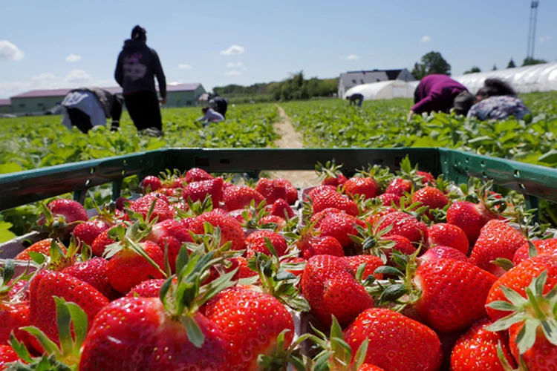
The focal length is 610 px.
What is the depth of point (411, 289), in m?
0.303
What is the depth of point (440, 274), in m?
0.300
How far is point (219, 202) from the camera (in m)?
0.350
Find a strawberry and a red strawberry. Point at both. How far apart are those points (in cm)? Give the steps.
Strawberry: at (63, 291), depth ≈ 29.4 cm
Red strawberry: at (451, 294), depth ≈ 29.9 cm
Gap in the image plane ≈ 18.8 cm
Depth gap = 29.9 − 29.4 = 0.5 cm
Straight-line distance = √(gap in the image plane² + depth gap²) = √(18.8² + 0.5²) = 18.8 cm
